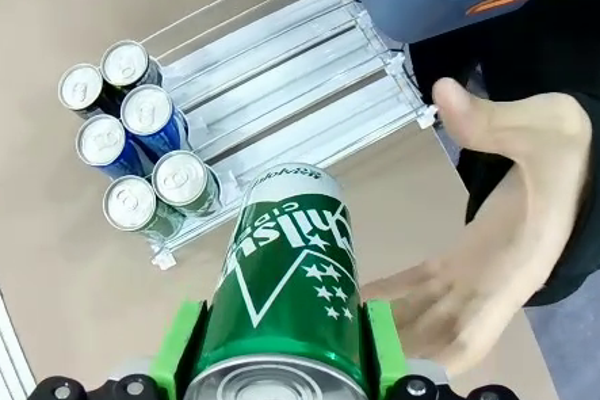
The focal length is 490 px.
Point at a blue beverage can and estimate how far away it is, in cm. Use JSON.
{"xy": [107, 148], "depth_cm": 44.8}
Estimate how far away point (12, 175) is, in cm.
59.7
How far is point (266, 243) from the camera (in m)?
0.144
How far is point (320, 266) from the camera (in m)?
0.135
